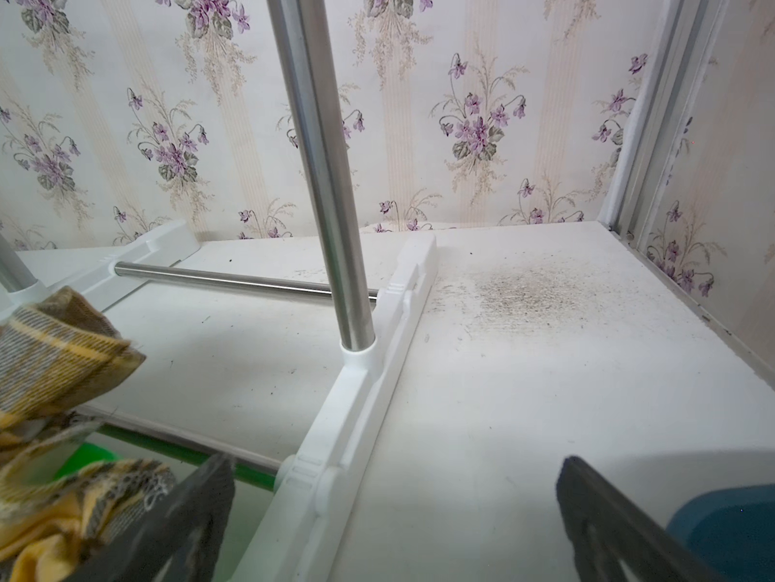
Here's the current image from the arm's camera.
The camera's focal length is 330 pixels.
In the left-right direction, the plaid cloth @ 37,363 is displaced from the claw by 13 centimetres to the left.
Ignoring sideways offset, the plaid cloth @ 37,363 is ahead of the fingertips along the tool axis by 3 centimetres.
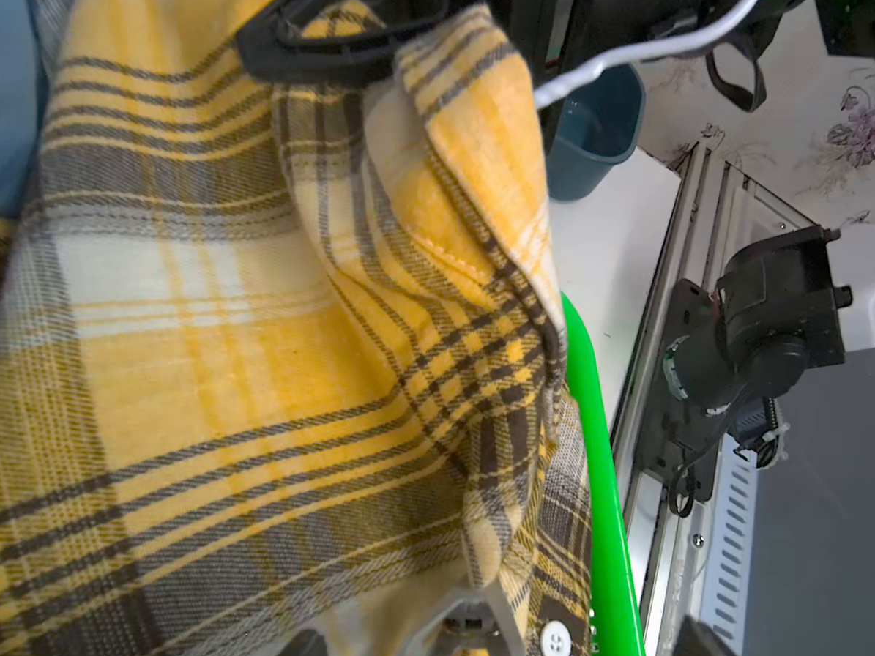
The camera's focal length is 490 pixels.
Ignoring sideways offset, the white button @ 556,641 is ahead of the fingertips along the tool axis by 5 centimetres.
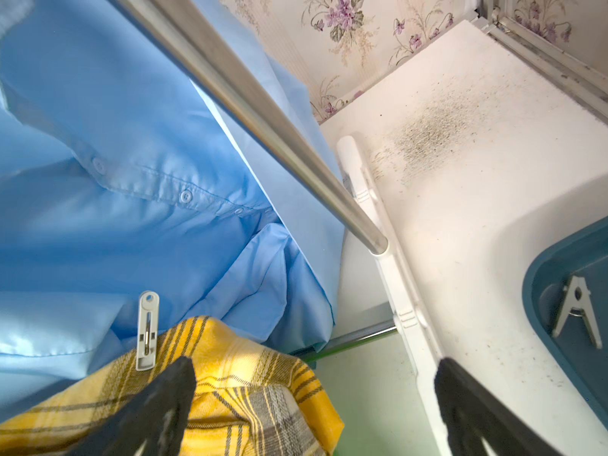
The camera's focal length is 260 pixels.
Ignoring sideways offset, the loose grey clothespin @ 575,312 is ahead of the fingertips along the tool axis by 11 centimetres.
